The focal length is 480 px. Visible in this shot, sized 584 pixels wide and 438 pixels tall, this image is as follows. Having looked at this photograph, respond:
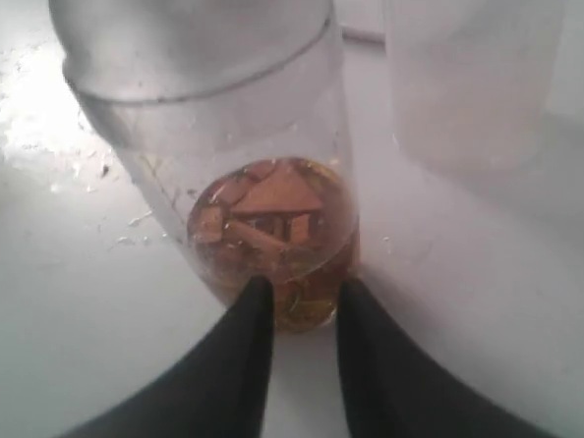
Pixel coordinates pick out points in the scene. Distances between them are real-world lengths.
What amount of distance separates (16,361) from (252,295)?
190 millimetres

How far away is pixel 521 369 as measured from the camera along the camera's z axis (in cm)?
18.3

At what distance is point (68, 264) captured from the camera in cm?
27.9

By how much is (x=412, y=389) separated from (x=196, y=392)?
32mm

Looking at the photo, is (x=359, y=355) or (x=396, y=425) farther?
(x=359, y=355)

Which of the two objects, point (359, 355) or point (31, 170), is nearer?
point (359, 355)

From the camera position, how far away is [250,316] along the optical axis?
0.096 metres

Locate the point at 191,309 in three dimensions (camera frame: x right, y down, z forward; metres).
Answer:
(-0.049, 0.044, 0.239)

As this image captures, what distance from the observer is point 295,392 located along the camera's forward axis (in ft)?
0.671

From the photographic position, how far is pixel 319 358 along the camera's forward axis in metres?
0.212

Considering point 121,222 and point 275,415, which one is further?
point 121,222

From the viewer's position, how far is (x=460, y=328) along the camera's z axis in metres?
0.200

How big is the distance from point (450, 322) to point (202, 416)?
0.523ft

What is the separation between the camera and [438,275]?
0.221 metres

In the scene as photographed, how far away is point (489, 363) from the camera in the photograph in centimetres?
18.7

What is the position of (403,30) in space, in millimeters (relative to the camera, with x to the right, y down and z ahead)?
(57, -95, 242)

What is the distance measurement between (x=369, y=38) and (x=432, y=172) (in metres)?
0.188
